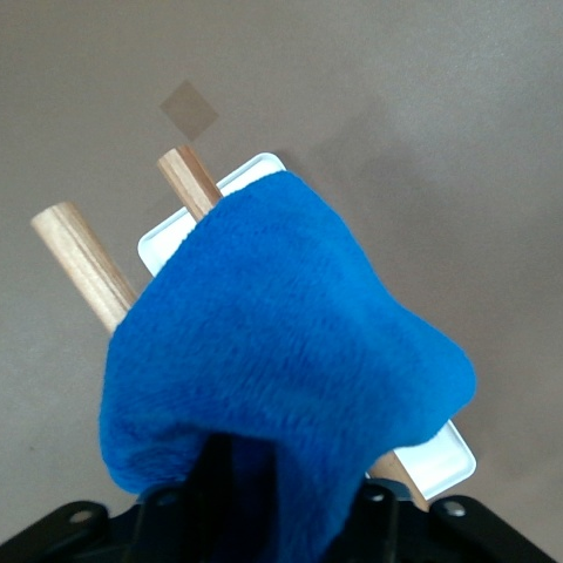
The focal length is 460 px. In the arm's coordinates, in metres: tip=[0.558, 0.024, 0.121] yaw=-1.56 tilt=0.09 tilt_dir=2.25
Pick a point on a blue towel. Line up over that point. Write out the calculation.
Blue towel: pixel (269, 339)
Spot straight below the gripper: (282, 458)
Gap right in the picture ≈ 0.003 m
Gap up in the picture ≈ 0.054 m
Picture right, in the arm's axes = (cos(yaw), sin(yaw)) = (cos(-1.56), sin(-1.56)) = (0.011, -1.000)
Picture up, in the arm's axes = (-sin(yaw), cos(yaw)) = (1.000, 0.011)
Move = gap right · picture right + gap up · picture up = 0.003 · (0.011, -1.000) + 0.054 · (1.000, 0.011) = (0.054, -0.002) m
Goal = tip + move = (0.558, 0.024) + (0.054, -0.002) = (0.612, 0.022) m
Distance to move = √(0.054² + (-0.002)²) = 0.054 m
Already lined up (within 0.02 m)? 0.054 ≥ 0.02, so no
